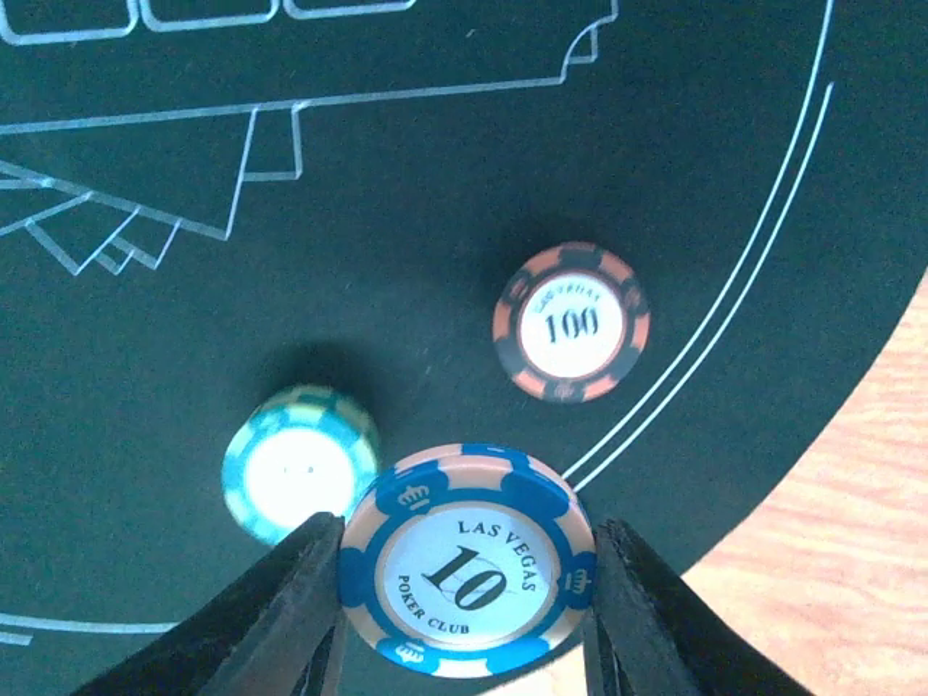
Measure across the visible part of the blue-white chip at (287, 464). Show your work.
Physical size ~ 4.1 cm
Edge pixels: (223, 489), (375, 430)
Apparent size = sqrt((375 - 223)**2 + (489 - 430)**2) = 163 px
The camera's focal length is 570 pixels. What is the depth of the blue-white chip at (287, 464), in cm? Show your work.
Distance from the camera = focal length * physical size / apparent size = 570 * 4.1 / 163 = 14.3 cm
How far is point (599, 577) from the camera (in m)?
0.070
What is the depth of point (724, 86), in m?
0.148
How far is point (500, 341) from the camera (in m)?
0.147
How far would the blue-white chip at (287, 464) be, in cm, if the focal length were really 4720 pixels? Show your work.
Distance from the camera = focal length * physical size / apparent size = 4720 * 4.1 / 163 = 118.7 cm
